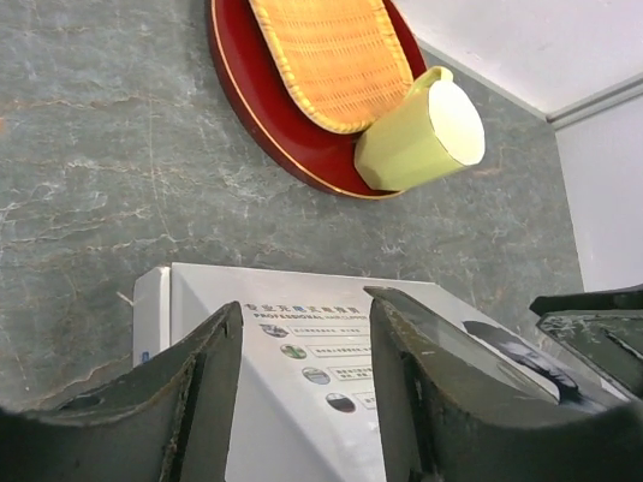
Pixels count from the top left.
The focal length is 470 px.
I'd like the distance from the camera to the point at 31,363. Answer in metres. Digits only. 0.279
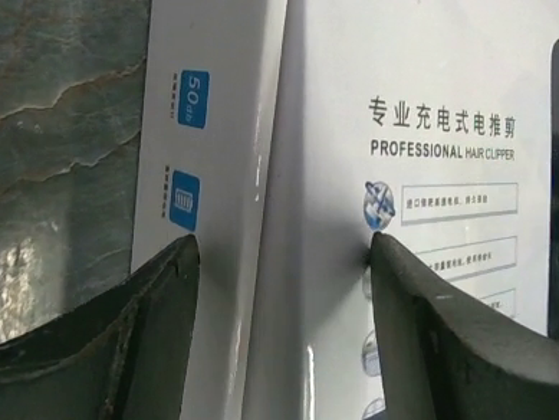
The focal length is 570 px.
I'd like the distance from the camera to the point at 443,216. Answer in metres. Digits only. 0.178
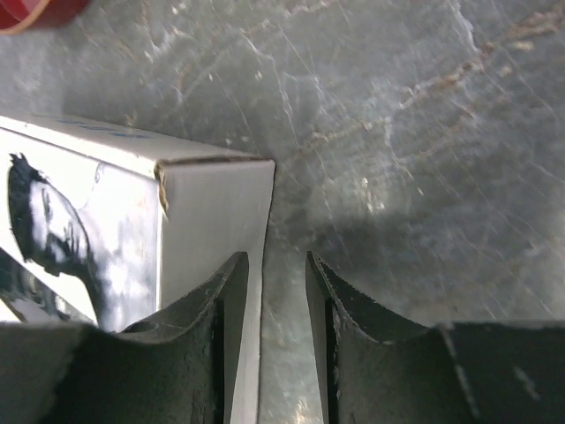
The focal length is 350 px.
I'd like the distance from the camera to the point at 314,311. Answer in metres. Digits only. 0.124
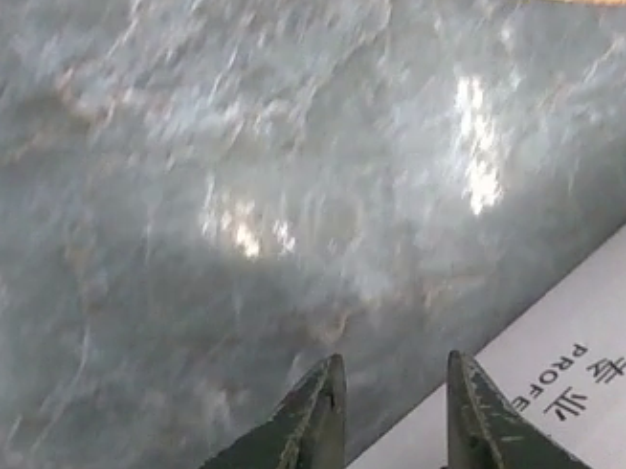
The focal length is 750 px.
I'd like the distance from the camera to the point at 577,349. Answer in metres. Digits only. 0.161
